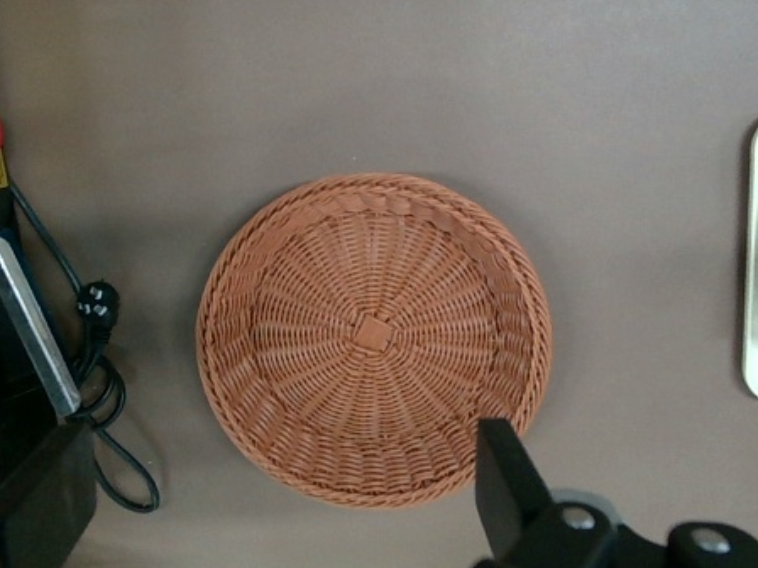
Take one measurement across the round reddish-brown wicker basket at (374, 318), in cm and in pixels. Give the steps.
Real size ≈ 29.0 cm
Edges: (244, 454), (498, 222)
Size in pixels = √((498 - 244)² + (454 - 222)²) = 344 px
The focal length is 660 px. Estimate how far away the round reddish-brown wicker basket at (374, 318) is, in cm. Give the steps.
Distance from the camera = focal length × real size / size in pixels = 660 × 29.0 / 344 = 55.6 cm
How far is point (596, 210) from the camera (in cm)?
57.1
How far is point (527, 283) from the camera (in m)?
0.523
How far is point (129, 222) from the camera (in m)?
0.584
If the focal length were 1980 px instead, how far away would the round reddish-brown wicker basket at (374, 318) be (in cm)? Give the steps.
Distance from the camera = focal length × real size / size in pixels = 1980 × 29.0 / 344 = 166.9 cm
